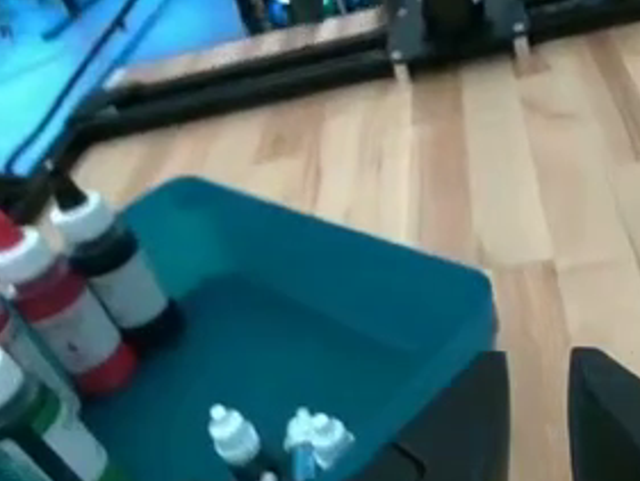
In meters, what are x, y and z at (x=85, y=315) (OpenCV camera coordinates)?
(-0.120, 0.040, 0.421)

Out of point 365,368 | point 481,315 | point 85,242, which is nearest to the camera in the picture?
point 481,315

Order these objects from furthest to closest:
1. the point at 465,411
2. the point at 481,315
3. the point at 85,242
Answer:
the point at 85,242
the point at 481,315
the point at 465,411

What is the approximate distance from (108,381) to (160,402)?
0.121ft

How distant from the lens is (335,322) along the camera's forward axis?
1.386 ft

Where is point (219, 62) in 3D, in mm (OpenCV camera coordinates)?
(-99, -185, 811)

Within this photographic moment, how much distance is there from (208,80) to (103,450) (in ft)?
1.531

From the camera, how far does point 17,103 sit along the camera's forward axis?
3787 millimetres

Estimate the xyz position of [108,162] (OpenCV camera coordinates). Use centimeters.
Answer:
(-18.2, -6.8, 70.6)

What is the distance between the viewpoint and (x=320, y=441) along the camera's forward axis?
30.6 centimetres

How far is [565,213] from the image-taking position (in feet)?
1.416

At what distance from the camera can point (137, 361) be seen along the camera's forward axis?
1.492 feet

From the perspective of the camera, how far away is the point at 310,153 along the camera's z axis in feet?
1.975

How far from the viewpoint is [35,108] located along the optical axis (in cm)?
365.2

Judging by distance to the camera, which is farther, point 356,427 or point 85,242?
point 85,242

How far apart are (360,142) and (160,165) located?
18.3 centimetres

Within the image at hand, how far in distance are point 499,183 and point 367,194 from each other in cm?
9.5

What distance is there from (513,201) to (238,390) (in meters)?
0.202

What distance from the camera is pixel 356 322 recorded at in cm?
41.0

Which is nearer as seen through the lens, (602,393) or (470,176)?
(602,393)

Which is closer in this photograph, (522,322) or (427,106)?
(522,322)

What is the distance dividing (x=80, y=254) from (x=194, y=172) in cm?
23.3

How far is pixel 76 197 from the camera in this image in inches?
16.35
